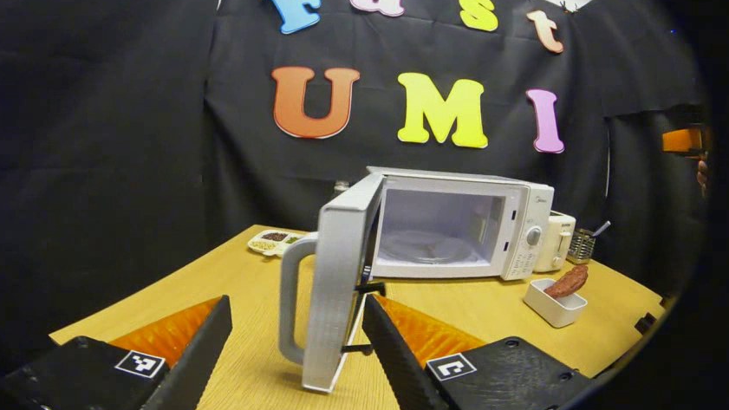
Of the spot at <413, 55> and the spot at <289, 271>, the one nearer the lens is the spot at <289, 271>.
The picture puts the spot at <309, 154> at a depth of 89.2 centimeters.
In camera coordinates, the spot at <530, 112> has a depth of 89.9 centimeters.
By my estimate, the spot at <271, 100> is 84.8 centimeters from the camera.
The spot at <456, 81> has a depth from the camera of 91.2 centimeters.
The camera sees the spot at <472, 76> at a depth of 91.0 centimeters.
